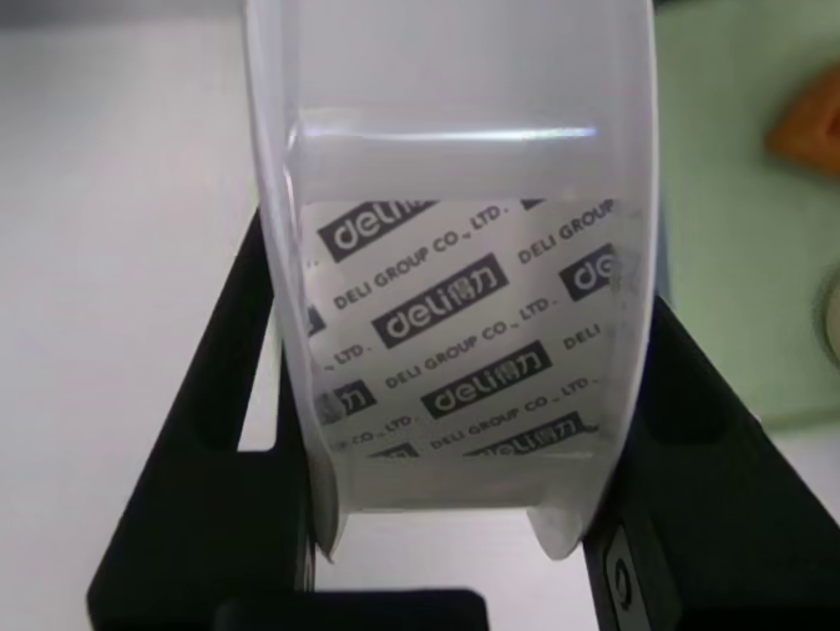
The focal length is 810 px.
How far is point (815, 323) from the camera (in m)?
0.416
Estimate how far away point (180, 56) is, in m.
0.363
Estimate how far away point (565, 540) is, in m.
0.092
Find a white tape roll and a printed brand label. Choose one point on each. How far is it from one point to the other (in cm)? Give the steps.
White tape roll: at (456, 152), depth ≈ 7.7 cm
Printed brand label: at (462, 326), depth ≈ 8.0 cm
Offset in the image plane ≈ 1.7 cm
Depth offset = 8.0 − 7.7 = 0.3 cm
Total distance = √(offset in the image plane² + depth offset²) = √(1.7² + 0.3²) = 1.7 cm
